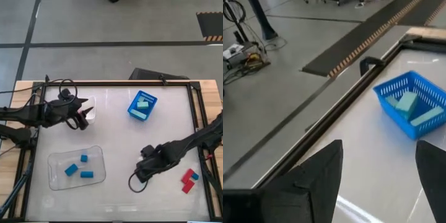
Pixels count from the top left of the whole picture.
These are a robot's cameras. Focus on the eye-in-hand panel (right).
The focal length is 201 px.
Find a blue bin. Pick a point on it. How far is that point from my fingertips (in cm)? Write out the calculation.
Where the fingertips would meet: pixel (380, 148), depth ≈ 11.0 cm
Blue bin: pixel (415, 103), depth ≈ 46.7 cm
Ahead = object depth - fingertip depth = 46.7 - 11.0 = 35.7 cm
Right of the fingertips ≈ 11.6 cm
Down from the fingertips ≈ -4.1 cm
Total distance = sqrt(ahead^2 + right^2 + down^2) = sqrt(35.7^2 + 11.6^2 + (-4.1)^2) = 37.8 cm
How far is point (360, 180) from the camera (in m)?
0.366
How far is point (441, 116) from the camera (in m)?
0.392
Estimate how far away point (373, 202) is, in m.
0.332
